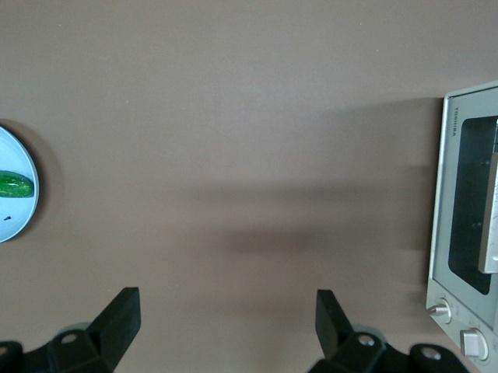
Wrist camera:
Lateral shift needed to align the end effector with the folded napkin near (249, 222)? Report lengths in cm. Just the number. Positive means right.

No folded napkin in this image

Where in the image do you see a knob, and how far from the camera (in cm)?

(440, 309), 44.8 cm

